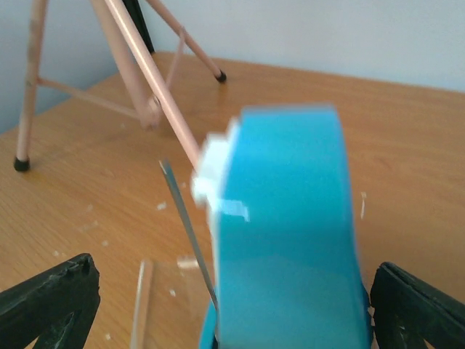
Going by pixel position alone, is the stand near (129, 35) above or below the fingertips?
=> above
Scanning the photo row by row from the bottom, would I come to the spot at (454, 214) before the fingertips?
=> no
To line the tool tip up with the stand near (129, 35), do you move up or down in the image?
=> up
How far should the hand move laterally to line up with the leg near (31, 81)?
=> left by 24.4 centimeters
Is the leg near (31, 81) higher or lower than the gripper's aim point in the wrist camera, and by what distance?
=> up by 1.4 centimeters
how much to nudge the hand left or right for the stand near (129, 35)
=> left by 9.3 centimeters
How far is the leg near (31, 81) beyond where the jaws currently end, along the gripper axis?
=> ~27.3 centimeters
